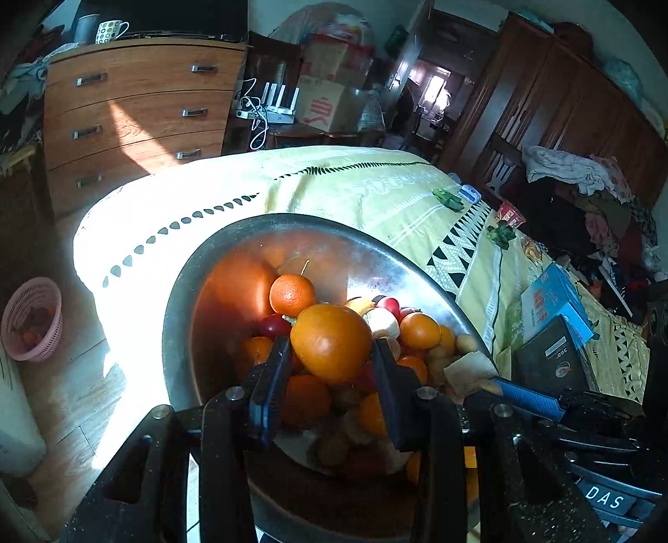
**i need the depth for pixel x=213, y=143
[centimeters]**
Close to 90.2cm.

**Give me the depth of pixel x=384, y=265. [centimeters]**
It's roughly 28.1cm from the lens.

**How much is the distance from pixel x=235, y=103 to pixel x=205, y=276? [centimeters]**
They're about 119.6cm apart.

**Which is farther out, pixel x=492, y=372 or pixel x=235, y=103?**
Pixel x=235, y=103 is further.

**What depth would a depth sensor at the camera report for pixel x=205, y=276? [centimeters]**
Around 13.5cm.

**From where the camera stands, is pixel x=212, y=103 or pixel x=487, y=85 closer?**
Pixel x=212, y=103, by the look of it.

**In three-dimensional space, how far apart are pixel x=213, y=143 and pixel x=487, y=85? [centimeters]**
I'd say 195.1cm.

